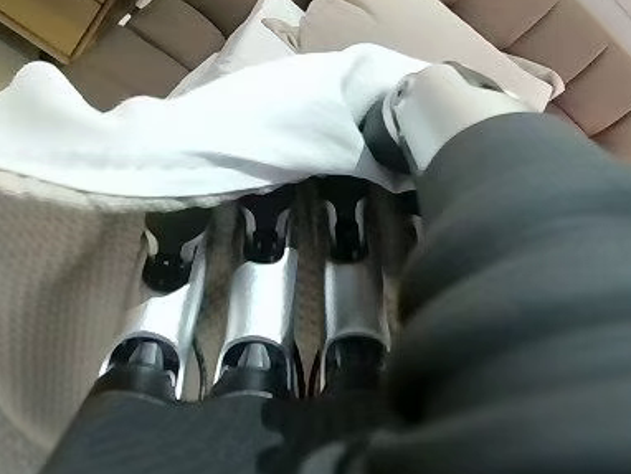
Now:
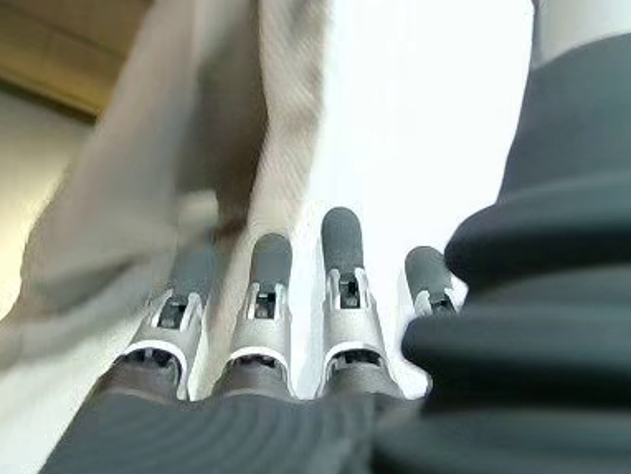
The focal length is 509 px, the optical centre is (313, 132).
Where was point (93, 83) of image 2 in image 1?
out of view
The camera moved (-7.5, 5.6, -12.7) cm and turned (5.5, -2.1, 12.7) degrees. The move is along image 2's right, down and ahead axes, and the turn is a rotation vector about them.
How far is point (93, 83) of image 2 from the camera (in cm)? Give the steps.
In image 1: out of view, so can't triangulate
Depth ~ 109.1 cm
